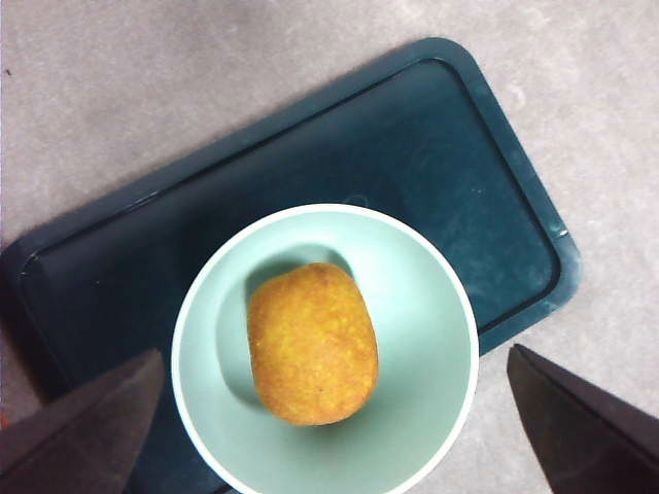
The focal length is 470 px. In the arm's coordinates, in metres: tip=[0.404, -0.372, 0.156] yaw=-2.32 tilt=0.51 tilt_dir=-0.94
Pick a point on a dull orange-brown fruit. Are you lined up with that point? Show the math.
Dull orange-brown fruit: at (311, 345)
Where the gripper would land: (322, 343)
Gap right in the picture ≈ -0.005 m
Gap up in the picture ≈ -0.001 m
Picture right, in the arm's axes = (cos(yaw), sin(yaw)) = (cos(-2.32), sin(-2.32)) = (-0.681, -0.732)
Picture up, in the arm's axes = (-sin(yaw), cos(yaw)) = (0.732, -0.681)
Move = gap right × picture right + gap up × picture up = -0.005 × (-0.681, -0.732) + (-0.001) × (0.732, -0.681) = (0.003, 0.004) m
Goal = tip + move = (0.404, -0.372) + (0.003, 0.004) = (0.407, -0.368) m
Distance to move = √(0.003² + 0.004²) = 0.005 m
Lined up (within 0.02 m)? 0.005 < 0.02, so yes
